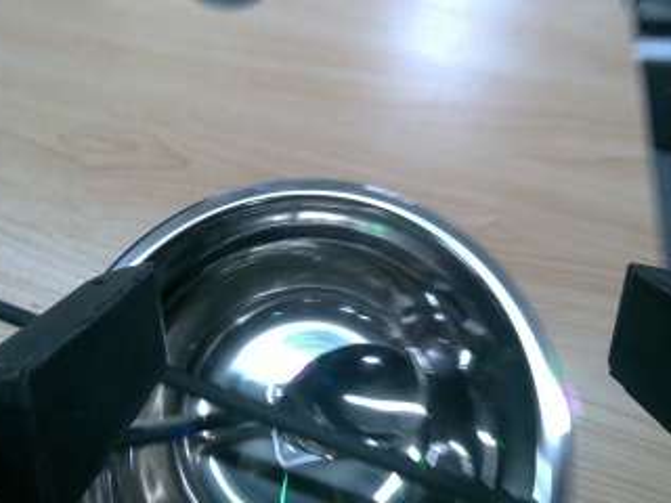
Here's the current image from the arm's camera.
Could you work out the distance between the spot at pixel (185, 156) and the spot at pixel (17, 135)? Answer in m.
about 0.076m
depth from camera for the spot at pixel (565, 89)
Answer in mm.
about 253mm
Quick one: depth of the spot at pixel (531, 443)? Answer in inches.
about 4.8in
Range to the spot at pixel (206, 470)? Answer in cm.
about 14.7cm
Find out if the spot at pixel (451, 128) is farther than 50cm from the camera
nope
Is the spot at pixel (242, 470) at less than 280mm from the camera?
yep
